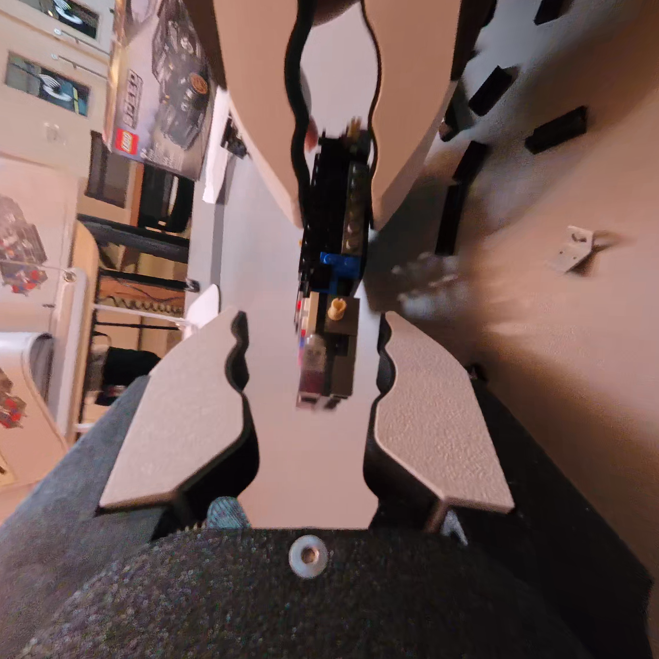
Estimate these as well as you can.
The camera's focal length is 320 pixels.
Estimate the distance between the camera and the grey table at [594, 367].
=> roughly 4.2 inches
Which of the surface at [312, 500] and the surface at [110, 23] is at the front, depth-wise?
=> the surface at [312, 500]
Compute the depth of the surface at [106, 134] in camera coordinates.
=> roughly 19.4 inches
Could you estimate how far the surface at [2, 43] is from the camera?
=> roughly 139.6 inches
